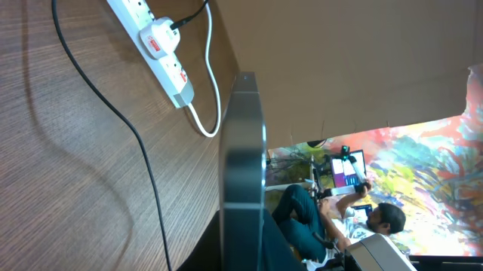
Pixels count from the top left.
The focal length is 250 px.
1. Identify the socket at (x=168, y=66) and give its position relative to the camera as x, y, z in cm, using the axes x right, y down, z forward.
(-12.5, -11.9, 41.6)
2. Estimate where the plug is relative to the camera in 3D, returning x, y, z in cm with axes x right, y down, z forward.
(-12.0, -14.5, 35.9)
